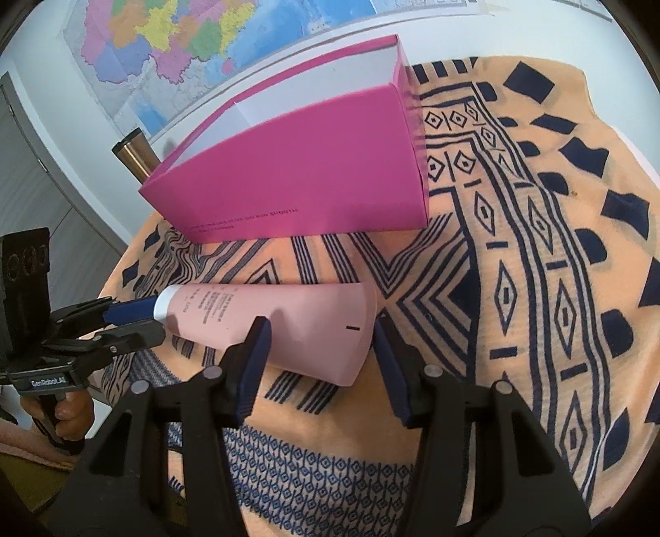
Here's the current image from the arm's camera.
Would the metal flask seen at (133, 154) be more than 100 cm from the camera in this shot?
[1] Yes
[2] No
[2]
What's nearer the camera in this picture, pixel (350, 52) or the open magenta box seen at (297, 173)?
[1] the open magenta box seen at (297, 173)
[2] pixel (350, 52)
[1]
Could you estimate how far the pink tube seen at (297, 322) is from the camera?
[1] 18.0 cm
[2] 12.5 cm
[2]
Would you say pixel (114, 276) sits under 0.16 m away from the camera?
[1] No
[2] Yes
[1]
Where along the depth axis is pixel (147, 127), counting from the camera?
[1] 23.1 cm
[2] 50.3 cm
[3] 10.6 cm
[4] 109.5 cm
[2]
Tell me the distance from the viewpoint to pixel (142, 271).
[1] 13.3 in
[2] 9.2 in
[1]
